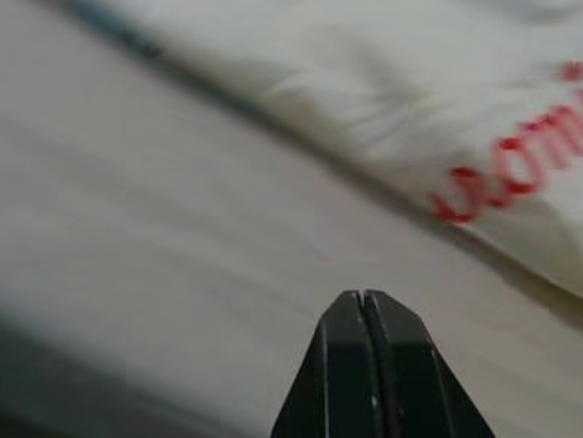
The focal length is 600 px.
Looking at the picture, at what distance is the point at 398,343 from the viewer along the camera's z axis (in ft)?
0.27

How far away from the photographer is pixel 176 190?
233mm

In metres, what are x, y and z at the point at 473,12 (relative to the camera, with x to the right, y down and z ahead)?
(0.069, -0.078, 0.232)

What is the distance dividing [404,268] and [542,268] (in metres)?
0.05

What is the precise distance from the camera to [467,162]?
0.690 ft

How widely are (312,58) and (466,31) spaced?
59 millimetres

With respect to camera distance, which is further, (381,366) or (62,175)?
(62,175)

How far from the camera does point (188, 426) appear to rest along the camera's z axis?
0.730 feet

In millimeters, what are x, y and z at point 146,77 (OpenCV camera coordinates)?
(-58, -56, 246)

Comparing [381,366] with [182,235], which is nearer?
[381,366]

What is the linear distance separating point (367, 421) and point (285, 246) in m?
0.16

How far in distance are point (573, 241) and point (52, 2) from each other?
0.22 m

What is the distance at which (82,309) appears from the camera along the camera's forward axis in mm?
216

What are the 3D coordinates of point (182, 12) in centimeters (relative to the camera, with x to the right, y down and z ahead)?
(-4.1, -7.8, 23.5)

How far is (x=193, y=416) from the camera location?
218 millimetres

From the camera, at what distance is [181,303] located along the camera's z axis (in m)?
0.22

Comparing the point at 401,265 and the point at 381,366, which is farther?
the point at 401,265

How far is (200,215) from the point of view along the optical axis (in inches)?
9.05

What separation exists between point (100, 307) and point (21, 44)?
116 mm

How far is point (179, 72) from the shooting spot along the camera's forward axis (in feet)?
0.81

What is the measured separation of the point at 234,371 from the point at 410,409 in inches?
5.84
